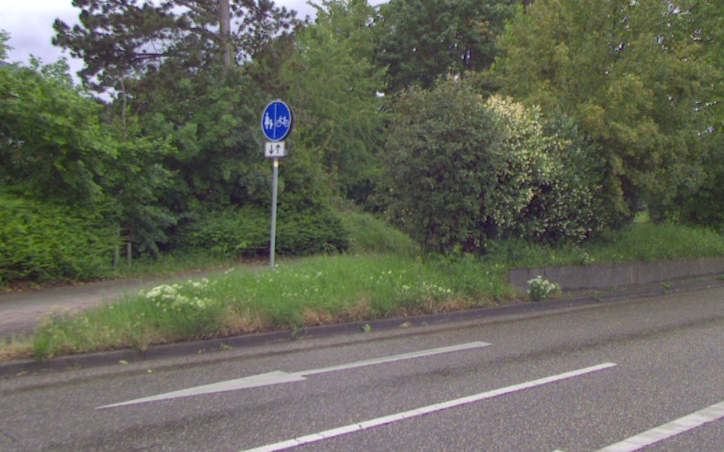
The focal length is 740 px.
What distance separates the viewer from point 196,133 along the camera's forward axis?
19.9m

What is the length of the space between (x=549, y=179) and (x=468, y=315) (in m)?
4.19

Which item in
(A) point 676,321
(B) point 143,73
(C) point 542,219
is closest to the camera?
(A) point 676,321

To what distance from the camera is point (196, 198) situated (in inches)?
895

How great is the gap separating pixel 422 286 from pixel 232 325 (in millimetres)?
3222

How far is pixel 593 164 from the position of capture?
15.0m

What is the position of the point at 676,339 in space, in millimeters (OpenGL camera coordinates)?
(3822, -1331, -8985)

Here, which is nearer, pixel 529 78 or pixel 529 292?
pixel 529 292

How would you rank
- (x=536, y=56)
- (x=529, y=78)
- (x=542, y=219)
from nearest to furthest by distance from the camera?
(x=542, y=219), (x=536, y=56), (x=529, y=78)

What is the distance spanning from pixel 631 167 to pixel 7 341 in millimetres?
12204

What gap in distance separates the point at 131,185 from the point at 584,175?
10.4 metres

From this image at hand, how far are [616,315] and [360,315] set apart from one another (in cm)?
422

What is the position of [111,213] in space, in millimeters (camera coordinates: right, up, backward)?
(-5309, 262, -15658)

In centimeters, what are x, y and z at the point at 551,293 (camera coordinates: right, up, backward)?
(339, -116, -1320)

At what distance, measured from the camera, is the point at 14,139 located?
46.4ft

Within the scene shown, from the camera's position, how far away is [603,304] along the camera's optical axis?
42.0 feet

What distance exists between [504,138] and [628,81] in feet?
9.69

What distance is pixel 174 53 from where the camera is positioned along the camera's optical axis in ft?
73.4

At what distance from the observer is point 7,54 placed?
1490 centimetres

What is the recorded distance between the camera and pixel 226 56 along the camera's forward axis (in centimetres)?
2232

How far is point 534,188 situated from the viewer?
1461cm

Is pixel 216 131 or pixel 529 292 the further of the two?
pixel 216 131

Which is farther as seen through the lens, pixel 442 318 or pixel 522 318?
pixel 522 318
